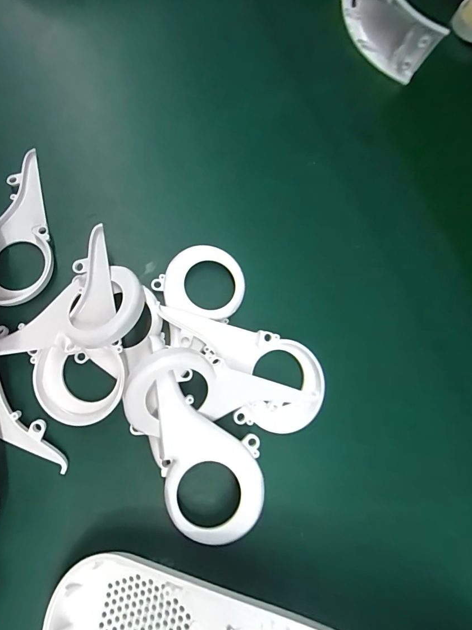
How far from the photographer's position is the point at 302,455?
19.8 centimetres

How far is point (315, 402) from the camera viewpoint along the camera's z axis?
0.186 meters

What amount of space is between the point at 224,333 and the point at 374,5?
0.278 metres

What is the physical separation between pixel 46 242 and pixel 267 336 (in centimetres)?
12.9

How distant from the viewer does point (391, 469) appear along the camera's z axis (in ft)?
0.645

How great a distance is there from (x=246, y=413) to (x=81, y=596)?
102 mm

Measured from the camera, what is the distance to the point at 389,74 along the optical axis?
10.50 inches

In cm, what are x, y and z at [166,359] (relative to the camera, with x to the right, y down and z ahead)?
(-3.2, 1.8, 14.9)

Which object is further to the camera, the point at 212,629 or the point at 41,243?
the point at 41,243

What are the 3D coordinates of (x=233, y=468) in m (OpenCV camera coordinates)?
(-0.003, 0.067, 0.162)

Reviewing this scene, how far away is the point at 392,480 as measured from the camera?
7.69 inches

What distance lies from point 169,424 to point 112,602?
7.7cm

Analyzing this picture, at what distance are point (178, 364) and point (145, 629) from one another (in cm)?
10.8

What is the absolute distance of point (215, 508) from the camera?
0.163m

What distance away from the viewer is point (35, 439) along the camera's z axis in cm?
15.6

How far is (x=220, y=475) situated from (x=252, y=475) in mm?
15

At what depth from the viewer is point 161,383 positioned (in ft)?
0.503

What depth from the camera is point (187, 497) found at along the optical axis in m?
0.160

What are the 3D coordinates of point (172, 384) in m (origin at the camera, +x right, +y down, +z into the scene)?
(-0.030, 0.030, 0.155)
